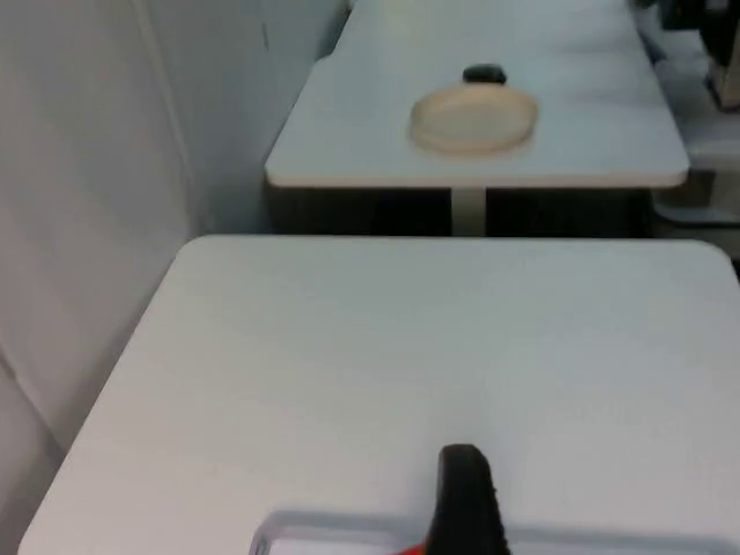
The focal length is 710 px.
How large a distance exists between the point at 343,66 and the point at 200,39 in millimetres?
576

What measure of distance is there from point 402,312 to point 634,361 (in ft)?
0.835

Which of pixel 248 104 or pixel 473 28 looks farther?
pixel 473 28

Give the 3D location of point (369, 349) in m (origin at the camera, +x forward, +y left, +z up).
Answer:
(0.782, 0.006, -0.066)

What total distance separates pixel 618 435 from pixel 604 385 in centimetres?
6.1

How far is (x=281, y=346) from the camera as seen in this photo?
80.3 cm

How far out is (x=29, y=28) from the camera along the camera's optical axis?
0.647 m

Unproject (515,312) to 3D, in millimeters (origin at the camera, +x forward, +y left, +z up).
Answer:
(803, -159, -26)

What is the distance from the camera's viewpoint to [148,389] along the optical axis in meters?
0.775

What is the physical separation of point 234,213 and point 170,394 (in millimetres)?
442

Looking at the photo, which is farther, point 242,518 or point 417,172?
point 417,172

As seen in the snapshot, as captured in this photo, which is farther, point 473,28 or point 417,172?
point 473,28

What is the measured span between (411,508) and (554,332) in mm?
263

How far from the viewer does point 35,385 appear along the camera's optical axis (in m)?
0.694

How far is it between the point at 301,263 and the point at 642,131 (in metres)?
0.643

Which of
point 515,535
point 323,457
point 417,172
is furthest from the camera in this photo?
point 417,172

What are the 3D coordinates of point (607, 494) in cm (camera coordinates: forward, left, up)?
(61.7, -20.1, -17.7)

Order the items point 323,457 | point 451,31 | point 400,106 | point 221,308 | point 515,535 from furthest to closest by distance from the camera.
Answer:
point 451,31
point 400,106
point 221,308
point 323,457
point 515,535

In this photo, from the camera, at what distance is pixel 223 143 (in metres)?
1.077

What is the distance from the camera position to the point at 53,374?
0.722 meters

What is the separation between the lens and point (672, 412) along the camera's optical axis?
67.6 centimetres

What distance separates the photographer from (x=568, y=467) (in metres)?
0.642

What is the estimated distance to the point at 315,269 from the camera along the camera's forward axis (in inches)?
35.60
